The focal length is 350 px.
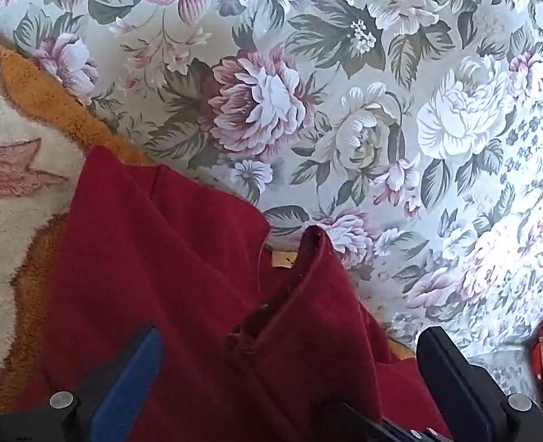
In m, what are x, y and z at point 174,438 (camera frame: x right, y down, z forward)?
(-0.043, 0.092, 0.123)

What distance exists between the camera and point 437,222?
1.129ft

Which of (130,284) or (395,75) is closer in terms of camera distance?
(130,284)

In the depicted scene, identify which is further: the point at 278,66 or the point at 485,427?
the point at 278,66

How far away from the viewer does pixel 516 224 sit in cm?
39.2

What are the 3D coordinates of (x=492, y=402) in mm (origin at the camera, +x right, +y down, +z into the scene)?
(58, 47, 68)

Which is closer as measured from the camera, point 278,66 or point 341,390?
point 341,390

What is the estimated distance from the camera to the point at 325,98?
0.254 m

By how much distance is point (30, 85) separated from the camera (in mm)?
180

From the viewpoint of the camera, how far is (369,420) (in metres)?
0.122

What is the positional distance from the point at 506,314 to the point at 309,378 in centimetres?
50.5

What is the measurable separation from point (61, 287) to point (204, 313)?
72mm

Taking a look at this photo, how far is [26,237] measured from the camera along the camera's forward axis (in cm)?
14.6

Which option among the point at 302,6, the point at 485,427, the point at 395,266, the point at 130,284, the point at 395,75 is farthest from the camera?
the point at 395,266

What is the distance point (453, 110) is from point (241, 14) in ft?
0.723

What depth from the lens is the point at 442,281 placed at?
1.264ft

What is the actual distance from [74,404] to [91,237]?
0.097 metres

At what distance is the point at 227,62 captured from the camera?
8.90 inches

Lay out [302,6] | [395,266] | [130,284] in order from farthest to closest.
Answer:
[395,266]
[302,6]
[130,284]

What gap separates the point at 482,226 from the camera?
1.229 ft

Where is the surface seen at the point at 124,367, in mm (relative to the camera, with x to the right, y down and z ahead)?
(-39, 38, 80)

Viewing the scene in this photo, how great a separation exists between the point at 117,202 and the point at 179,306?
6.2 centimetres

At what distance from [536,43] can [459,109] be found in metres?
0.141
